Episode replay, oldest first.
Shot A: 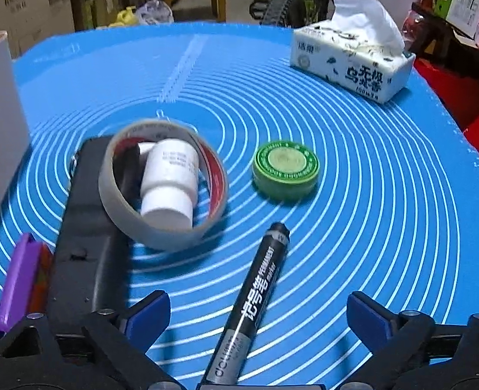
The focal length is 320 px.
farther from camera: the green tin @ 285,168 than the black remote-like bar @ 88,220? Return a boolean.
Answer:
True
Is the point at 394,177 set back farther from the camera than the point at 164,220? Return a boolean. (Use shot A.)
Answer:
True
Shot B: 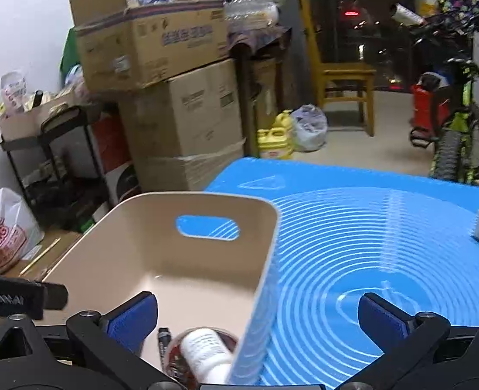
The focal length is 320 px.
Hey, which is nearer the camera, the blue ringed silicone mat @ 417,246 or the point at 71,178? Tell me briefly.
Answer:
The blue ringed silicone mat @ 417,246, it seems.
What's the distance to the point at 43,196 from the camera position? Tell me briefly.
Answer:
Depth: 104.5 cm.
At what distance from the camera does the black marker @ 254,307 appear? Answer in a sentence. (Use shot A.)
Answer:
I'd estimate 16.1 cm.
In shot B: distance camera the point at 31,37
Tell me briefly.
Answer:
105.5 cm.
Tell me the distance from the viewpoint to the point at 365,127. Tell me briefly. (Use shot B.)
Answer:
Approximately 214.7 cm.
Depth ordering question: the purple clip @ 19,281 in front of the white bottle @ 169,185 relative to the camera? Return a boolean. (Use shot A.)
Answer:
True
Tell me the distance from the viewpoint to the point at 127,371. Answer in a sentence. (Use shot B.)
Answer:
The point at 127,371 sits about 6.1 cm away.
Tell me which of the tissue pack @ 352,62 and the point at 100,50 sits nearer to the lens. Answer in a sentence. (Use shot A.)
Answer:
The tissue pack @ 352,62 is in front.
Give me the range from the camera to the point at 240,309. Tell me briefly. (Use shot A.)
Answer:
16.0 cm.
